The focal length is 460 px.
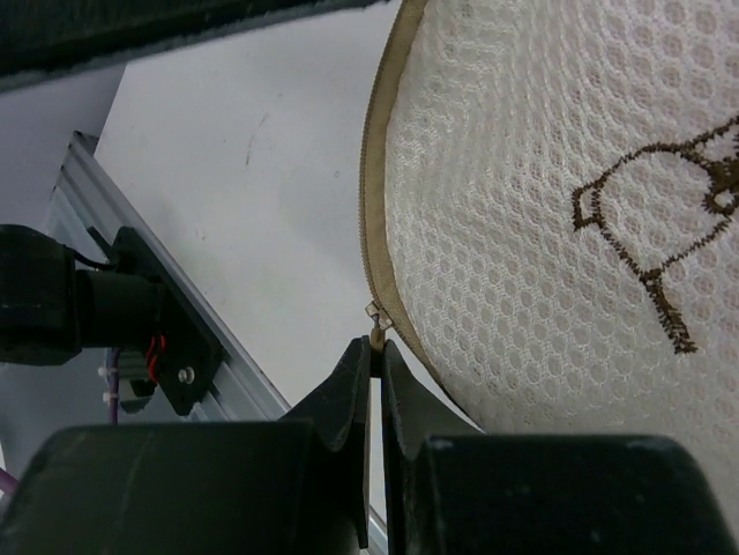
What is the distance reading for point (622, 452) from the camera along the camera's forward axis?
0.107 feet

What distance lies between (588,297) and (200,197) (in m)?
0.362

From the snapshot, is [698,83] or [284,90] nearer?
[698,83]

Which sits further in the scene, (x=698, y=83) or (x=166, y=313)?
(x=166, y=313)

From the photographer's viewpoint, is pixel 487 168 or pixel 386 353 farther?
pixel 386 353

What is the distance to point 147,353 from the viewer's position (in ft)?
1.265

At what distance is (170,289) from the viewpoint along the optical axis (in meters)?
0.381

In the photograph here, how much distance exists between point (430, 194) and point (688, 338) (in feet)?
0.210

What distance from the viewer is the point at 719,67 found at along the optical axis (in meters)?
0.081

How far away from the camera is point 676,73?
8.5cm

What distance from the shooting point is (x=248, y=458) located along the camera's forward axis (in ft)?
0.107

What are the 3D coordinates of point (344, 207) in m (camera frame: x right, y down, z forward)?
(-0.022, -0.050, 0.294)

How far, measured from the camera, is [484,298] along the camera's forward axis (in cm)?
11.0

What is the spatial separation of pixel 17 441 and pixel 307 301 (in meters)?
0.541

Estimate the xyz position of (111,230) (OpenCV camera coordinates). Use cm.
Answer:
(-28.1, -5.7, 47.2)

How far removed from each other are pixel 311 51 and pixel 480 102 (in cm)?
26.1

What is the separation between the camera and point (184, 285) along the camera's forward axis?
38.7cm

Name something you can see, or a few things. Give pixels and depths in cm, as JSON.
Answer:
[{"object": "little bra drawing", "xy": [647, 220], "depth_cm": 9.0}]
